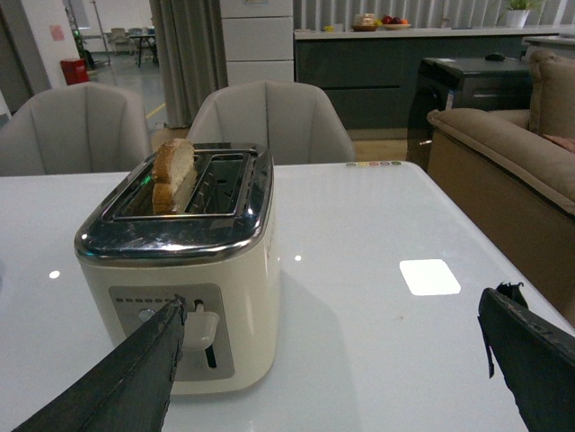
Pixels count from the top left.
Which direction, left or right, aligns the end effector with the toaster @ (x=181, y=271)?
left

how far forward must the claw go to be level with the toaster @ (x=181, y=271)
4.9 inches

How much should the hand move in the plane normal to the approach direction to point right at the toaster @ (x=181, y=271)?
left 3.3 inches, then down 3.5 inches

